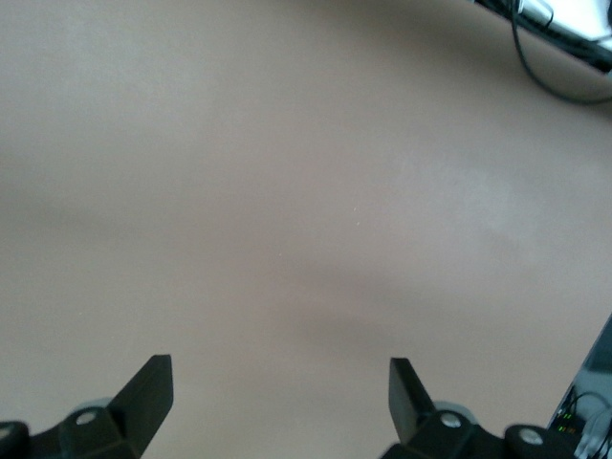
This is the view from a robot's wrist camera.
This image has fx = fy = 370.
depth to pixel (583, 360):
68 cm.
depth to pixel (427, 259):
59 cm.
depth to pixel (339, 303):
59 cm.
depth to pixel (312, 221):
56 cm.
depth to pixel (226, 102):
51 cm.
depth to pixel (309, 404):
62 cm.
